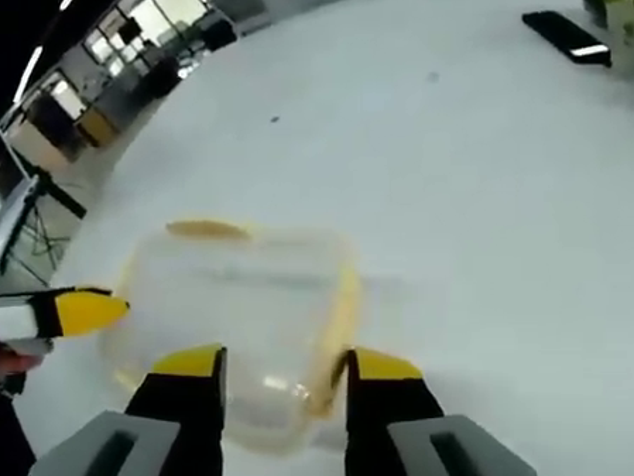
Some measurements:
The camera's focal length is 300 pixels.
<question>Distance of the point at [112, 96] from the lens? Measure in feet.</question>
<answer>11.5 feet</answer>
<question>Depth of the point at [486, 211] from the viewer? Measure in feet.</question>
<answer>0.6 feet</answer>
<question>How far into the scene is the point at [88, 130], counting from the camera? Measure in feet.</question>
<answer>11.6 feet</answer>
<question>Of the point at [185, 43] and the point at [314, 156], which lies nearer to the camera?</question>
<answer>the point at [314, 156]</answer>
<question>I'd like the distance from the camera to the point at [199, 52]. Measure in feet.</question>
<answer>13.0 feet</answer>
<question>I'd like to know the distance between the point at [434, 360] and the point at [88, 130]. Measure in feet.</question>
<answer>17.3 feet</answer>
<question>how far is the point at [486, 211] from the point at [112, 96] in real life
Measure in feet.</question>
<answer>16.8 feet</answer>
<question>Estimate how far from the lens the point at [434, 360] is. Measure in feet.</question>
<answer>0.5 feet</answer>
